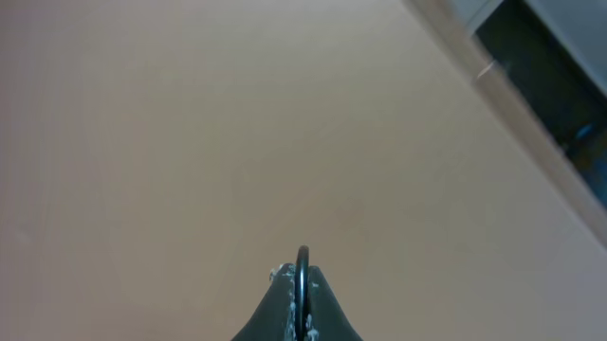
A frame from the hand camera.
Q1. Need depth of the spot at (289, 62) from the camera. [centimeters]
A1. 36.8cm.

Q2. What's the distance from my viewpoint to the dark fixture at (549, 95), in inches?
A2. 82.4in.

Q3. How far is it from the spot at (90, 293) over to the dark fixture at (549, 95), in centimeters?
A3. 268.5cm.

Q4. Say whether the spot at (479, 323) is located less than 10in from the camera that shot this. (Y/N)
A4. N.

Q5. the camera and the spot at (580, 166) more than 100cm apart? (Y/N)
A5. Y.

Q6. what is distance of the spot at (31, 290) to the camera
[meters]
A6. 0.385m.

